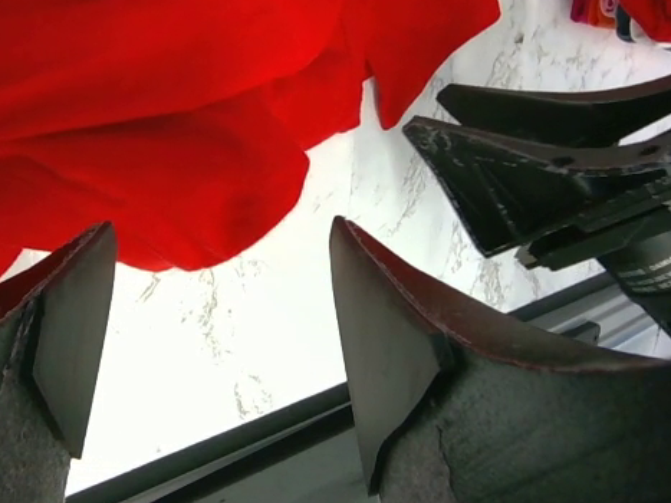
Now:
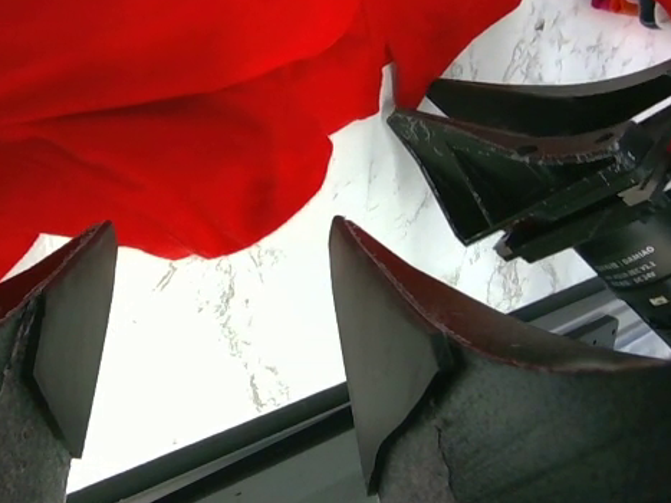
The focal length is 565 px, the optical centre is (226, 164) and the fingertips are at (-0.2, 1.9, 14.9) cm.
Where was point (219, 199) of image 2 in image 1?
[197, 215]
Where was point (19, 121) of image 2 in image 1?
[1, 140]
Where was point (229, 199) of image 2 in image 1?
[207, 215]
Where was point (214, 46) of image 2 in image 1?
[192, 68]
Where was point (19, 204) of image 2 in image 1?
[2, 220]
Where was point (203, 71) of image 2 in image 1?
[180, 91]
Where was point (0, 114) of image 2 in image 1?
out of view
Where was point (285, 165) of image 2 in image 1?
[263, 181]
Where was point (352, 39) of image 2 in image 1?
[332, 55]
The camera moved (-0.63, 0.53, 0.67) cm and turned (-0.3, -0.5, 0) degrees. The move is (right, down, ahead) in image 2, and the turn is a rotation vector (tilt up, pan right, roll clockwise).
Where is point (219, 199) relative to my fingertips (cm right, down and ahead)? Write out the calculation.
Same point in image 1: (197, 215)
Lens distortion: small
With the camera's turn undone = (197, 215) rotated by (0.3, 0.5, 0) degrees = (202, 212)
Parallax in x = 202 - 219 = -17 px
Pixels from centre = 202 - 226 = -24 px
Depth = (focal length * move right - pixels from centre * move ahead) / parallax = (565 * (-0.63) - (-24) * 0.67) / (-17) = (-355.95 - (-16.08)) / (-17) = -339.87 / (-17) = 20.0 cm
Right of the camera = (x - centre x) * depth / focal length = (219 - 226) * 20.0 / 565 = -0.2 cm
Down from the camera = (y - centre y) * depth / focal length = (199 - 164) * 20.0 / 565 = 1.2 cm
Offset = (right, down, depth) - fingertips = (-0.2, 1.2, 20.0) - (-0.2, 1.9, 14.9) = (0.0, -0.7, 5.1) cm
Would closing now pinch that exact spot? no
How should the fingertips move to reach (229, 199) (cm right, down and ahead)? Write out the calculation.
Same point in image 1: (207, 215)
Lens distortion: small
With the camera's turn undone = (207, 215) rotated by (0.3, 0.5, 0) degrees = (212, 212)
Parallax in x = 212 - 229 = -17 px
Pixels from centre = 212 - 226 = -14 px
Depth = (focal length * move right - pixels from centre * move ahead) / parallax = (565 * (-0.63) - (-14) * 0.67) / (-17) = (-355.95 - (-9.38)) / (-17) = -346.57 / (-17) = 20.4 cm
Right of the camera = (x - centre x) * depth / focal length = (229 - 226) * 20.4 / 565 = 0.1 cm
Down from the camera = (y - centre y) * depth / focal length = (199 - 164) * 20.4 / 565 = 1.3 cm
Offset = (right, down, depth) - fingertips = (0.1, 1.3, 20.4) - (-0.2, 1.9, 14.9) = (0.3, -0.6, 5.5) cm
Would closing now pinch that exact spot? no
